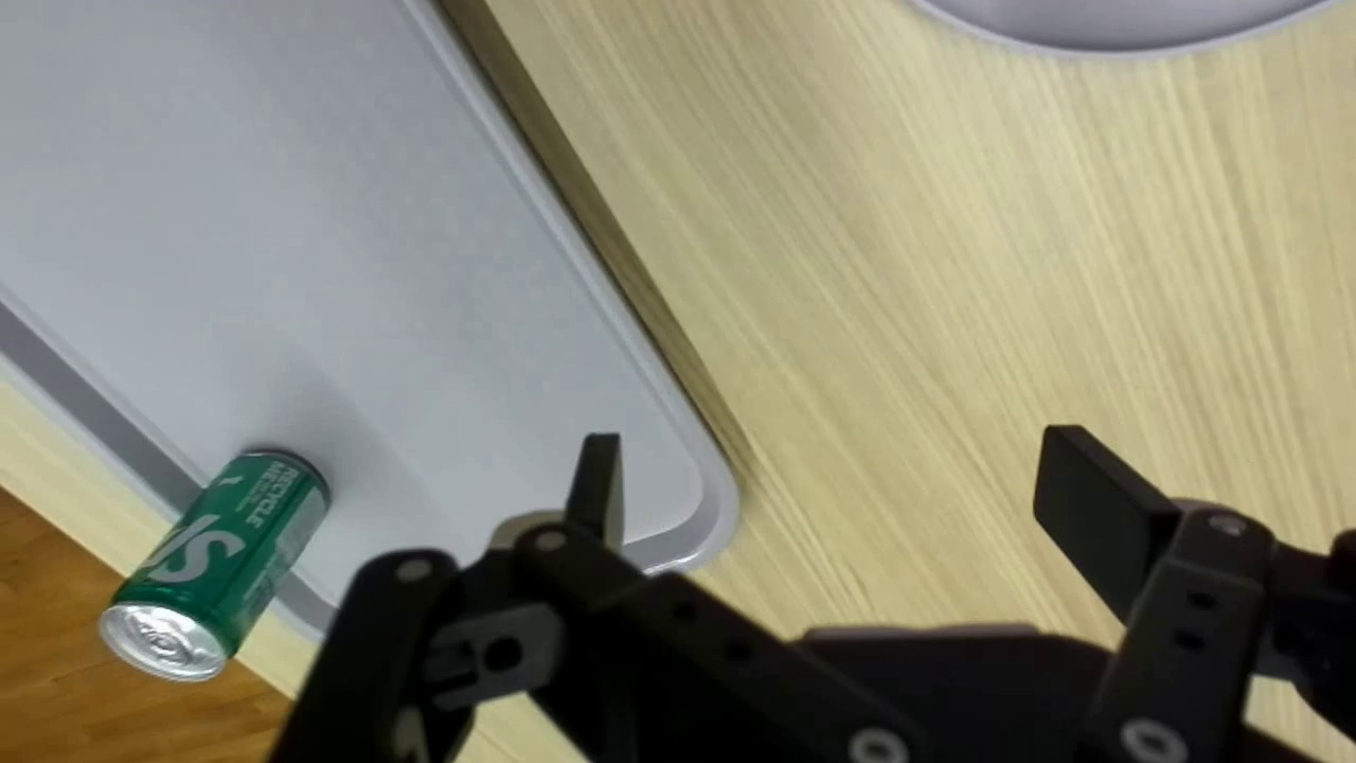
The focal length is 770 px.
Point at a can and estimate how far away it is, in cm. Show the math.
Location: (218, 563)
Edge pixels: (175, 526), (268, 605)
Span in the image = √((268 − 175)² + (605 − 526)²) = 122 px
Physical span ≈ 5.6 cm
Distance = focal length × physical span / span in the image = 770 × 5.6 / 122 = 35.3 cm
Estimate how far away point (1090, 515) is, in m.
0.140
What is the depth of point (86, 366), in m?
0.399
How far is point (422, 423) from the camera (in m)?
0.397
